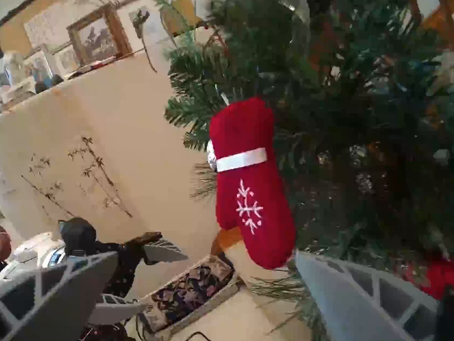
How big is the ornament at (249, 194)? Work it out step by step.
Physical size ≈ 12.5 cm
Edge pixels: (232, 103), (264, 267)
Apparent size = √((264 - 232)² + (267 - 103)²) = 167 px
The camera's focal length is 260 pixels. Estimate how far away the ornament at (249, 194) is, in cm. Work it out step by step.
Depth = focal length · physical size / apparent size = 260 · 12.5 / 167 = 19.5 cm
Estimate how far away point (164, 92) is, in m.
1.49
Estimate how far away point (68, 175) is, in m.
1.44
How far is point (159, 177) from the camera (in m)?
1.58
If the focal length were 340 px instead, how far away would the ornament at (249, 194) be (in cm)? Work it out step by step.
Depth = focal length · physical size / apparent size = 340 · 12.5 / 167 = 25.4 cm
